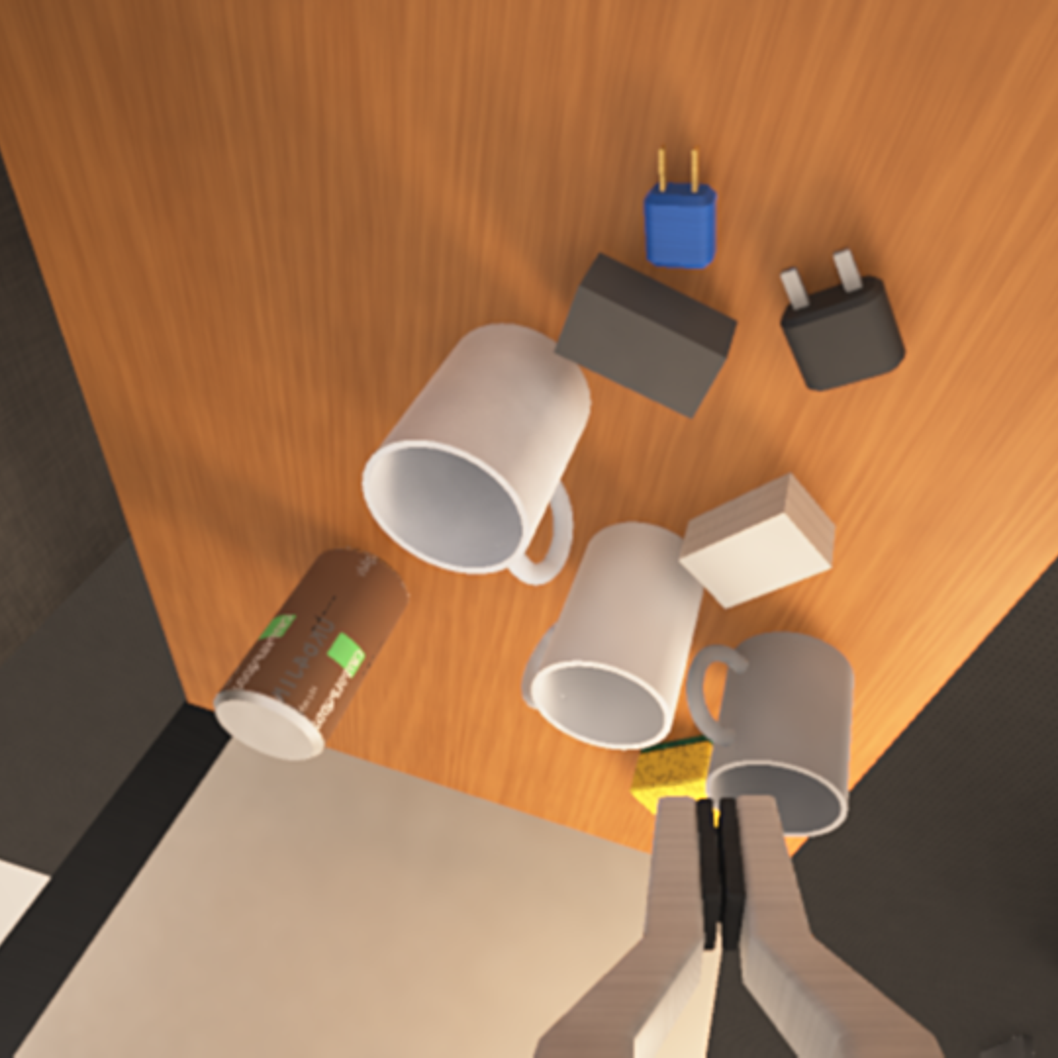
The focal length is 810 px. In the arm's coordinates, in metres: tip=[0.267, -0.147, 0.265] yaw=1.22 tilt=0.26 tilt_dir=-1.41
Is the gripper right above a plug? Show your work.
Plug: pixel (680, 220)
Going straight down, the gripper lands at: (832, 157)
Offset right in the picture ≈ -0.054 m
Offset up in the picture ≈ -0.022 m
Picture right, in the arm's axes = (cos(yaw), sin(yaw)) = (cos(1.22), sin(1.22)) = (0.344, 0.939)
Picture up, in the arm's axes = (-sin(yaw), cos(yaw)) = (-0.939, 0.344)
Move = offset right × picture right + offset up × picture up = -0.054 × (0.344, 0.939) + (-0.022) × (-0.939, 0.344) = (0.002, -0.058) m
Target = tip + move = (0.267, -0.147) + (0.002, -0.058) = (0.269, -0.205) m
Length of the move = √(0.002² + (-0.058)²) = 0.058 m
Lined up (within 0.02 m)? 0.058 ≥ 0.02, so no
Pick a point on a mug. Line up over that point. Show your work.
Mug: pixel (504, 432)
Going straight down, the gripper lands at: (832, 157)
Offset right in the picture ≈ -0.115 m
Offset up in the picture ≈ -0.095 m
Picture right, in the arm's axes = (cos(yaw), sin(yaw)) = (cos(1.22), sin(1.22)) = (0.344, 0.939)
Picture up, in the arm's axes = (-sin(yaw), cos(yaw)) = (-0.939, 0.344)
Move = offset right × picture right + offset up × picture up = -0.115 × (0.344, 0.939) + (-0.095) × (-0.939, 0.344) = (0.050, -0.141) m
Target = tip + move = (0.267, -0.147) + (0.050, -0.141) = (0.317, -0.288) m
Length of the move = √(0.050² + (-0.141)²) = 0.150 m
Lined up before moving (within 0.02 m)? 0.150 ≥ 0.02, so no
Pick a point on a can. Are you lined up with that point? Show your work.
Can: pixel (312, 655)
Going straight down, the gripper lands at: (832, 157)
Offset right in the picture ≈ -0.248 m
Offset up in the picture ≈ -0.270 m
Picture right, in the arm's axes = (cos(yaw), sin(yaw)) = (cos(1.22), sin(1.22)) = (0.344, 0.939)
Picture up, in the arm's axes = (-sin(yaw), cos(yaw)) = (-0.939, 0.344)
Move = offset right × picture right + offset up × picture up = -0.248 × (0.344, 0.939) + (-0.270) × (-0.939, 0.344) = (0.168, -0.326) m
Target = tip + move = (0.267, -0.147) + (0.168, -0.326) = (0.435, -0.473) m
Length of the move = √(0.168² + (-0.326)²) = 0.367 m
Lined up (within 0.02 m)? 0.367 ≥ 0.02, so no
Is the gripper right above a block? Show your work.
Block: pixel (645, 336)
Going straight down, the gripper lands at: (832, 157)
Offset right in the picture ≈ -0.064 m
Offset up in the picture ≈ -0.067 m
Picture right, in the arm's axes = (cos(yaw), sin(yaw)) = (cos(1.22), sin(1.22)) = (0.344, 0.939)
Picture up, in the arm's axes = (-sin(yaw), cos(yaw)) = (-0.939, 0.344)
Move = offset right × picture right + offset up × picture up = -0.064 × (0.344, 0.939) + (-0.067) × (-0.939, 0.344) = (0.041, -0.083) m
Target = tip + move = (0.267, -0.147) + (0.041, -0.083) = (0.308, -0.230) m
Length of the move = √(0.041² + (-0.083)²) = 0.093 m
Lined up (within 0.02 m)? 0.093 ≥ 0.02, so no
